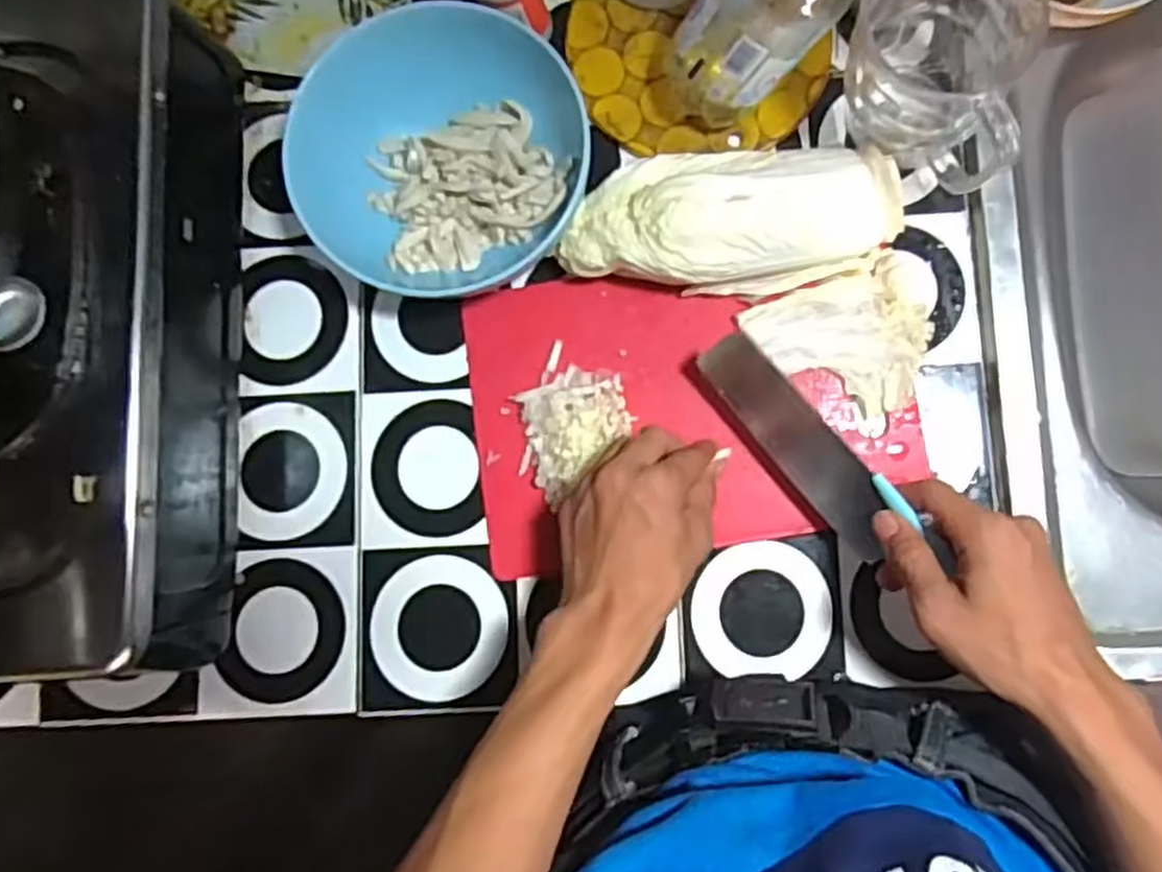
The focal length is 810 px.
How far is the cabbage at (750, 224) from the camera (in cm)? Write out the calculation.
Edges: (563, 230), (904, 219)
Actual size ≈ 20.4 cm
Apparent size = √((904 − 563)² + (230 − 219)²) = 341 px
Distance from the camera = focal length × actual size ÷ apparent size = 810 × 20.4 ÷ 341 = 48.5 cm
